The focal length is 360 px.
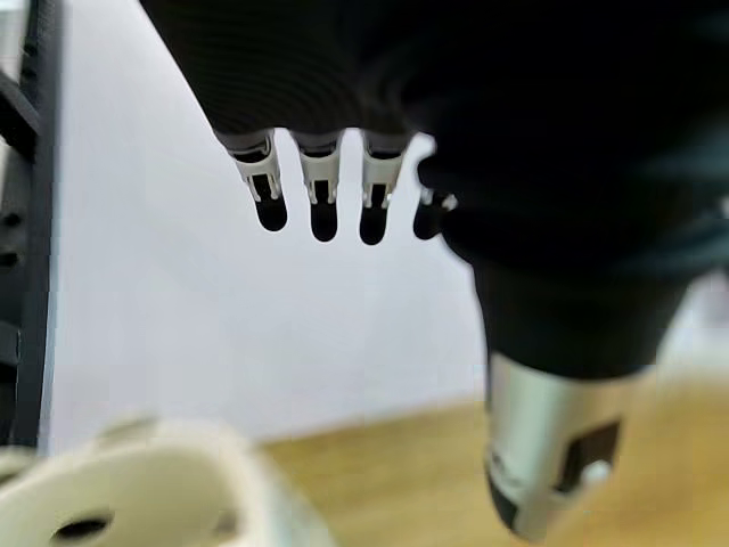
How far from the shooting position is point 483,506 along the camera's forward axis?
0.193 m

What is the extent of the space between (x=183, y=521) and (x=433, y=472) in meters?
0.127

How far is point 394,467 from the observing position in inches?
7.81

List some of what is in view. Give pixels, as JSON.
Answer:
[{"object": "slipper", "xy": [138, 494]}]

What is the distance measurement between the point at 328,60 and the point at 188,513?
0.143 m

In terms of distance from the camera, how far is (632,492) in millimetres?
205

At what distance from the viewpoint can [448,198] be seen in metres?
0.125

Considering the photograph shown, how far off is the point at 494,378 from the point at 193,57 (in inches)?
3.52

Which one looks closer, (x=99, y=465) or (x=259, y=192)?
(x=99, y=465)

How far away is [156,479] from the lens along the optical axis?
12.0cm

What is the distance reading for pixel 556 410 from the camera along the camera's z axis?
0.069 metres

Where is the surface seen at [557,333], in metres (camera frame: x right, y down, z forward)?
(0.033, 0.007, 0.062)

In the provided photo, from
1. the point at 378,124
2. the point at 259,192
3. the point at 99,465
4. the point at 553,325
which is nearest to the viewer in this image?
the point at 553,325

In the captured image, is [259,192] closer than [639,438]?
Yes

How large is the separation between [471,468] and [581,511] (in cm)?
6.6

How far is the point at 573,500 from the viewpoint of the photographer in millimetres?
80

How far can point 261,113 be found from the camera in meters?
0.083

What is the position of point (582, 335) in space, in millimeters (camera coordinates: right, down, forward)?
(37, 7, 60)
